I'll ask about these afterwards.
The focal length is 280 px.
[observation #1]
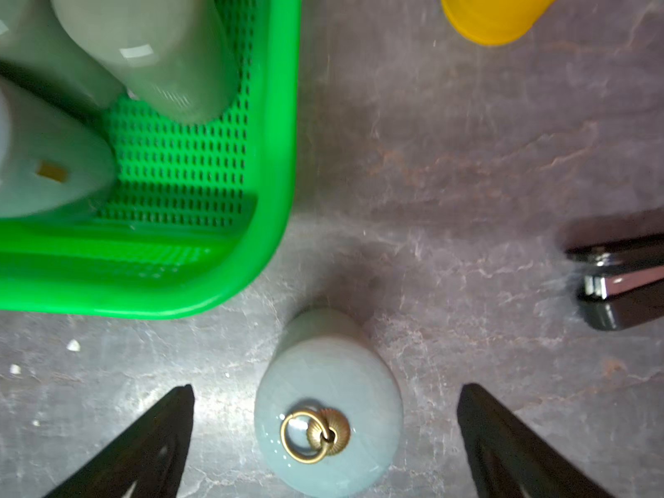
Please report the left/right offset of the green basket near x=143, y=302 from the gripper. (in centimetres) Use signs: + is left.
8.8
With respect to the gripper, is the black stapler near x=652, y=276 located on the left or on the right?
right
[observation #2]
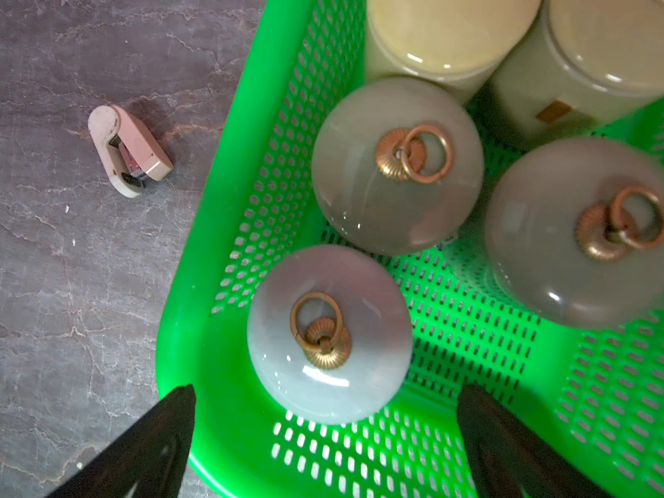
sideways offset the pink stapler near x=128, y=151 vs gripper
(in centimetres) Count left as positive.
16.1
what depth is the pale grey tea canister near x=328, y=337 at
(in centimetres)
12.8
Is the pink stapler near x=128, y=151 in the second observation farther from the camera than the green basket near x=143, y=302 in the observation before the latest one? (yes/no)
Yes.
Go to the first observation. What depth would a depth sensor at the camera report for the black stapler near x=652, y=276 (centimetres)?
22.1
